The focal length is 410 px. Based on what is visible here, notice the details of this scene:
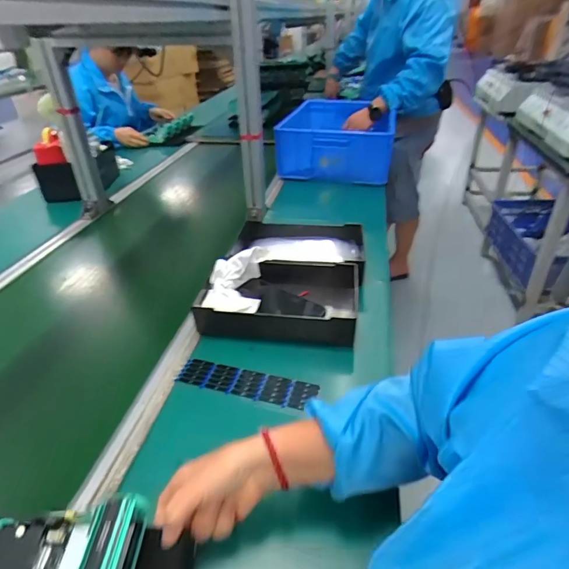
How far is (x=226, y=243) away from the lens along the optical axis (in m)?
1.42

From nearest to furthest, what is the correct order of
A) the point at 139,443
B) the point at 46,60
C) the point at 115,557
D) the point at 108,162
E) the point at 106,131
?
1. the point at 115,557
2. the point at 139,443
3. the point at 46,60
4. the point at 108,162
5. the point at 106,131

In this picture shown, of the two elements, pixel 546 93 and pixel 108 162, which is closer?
pixel 108 162

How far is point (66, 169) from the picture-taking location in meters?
1.16

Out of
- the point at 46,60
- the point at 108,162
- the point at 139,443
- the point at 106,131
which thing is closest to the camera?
the point at 139,443

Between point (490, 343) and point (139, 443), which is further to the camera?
point (139, 443)

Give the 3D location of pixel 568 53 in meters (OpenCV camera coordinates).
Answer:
(1.496, -1.217, 2.138)

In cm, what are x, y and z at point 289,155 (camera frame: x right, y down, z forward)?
(1.5, -38.9, 122.4)

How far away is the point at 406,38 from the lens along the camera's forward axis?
1.44 metres

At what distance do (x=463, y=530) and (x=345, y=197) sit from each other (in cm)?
99.4

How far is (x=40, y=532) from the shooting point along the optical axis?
0.38m

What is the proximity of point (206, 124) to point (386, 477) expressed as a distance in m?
2.02

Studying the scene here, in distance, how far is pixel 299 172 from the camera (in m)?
1.25

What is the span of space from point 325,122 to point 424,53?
0.41 m

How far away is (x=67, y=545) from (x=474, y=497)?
0.35 metres

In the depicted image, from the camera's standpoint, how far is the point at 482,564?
0.21 metres

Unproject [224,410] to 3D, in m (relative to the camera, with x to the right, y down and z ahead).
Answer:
(-0.079, 0.165, 0.534)

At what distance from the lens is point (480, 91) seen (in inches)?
95.07

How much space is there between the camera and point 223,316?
24.45 inches

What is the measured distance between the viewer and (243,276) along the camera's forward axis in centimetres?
73.5

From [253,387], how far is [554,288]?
5.209 feet

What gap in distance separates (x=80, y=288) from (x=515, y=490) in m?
1.09

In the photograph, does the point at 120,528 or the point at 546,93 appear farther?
the point at 546,93
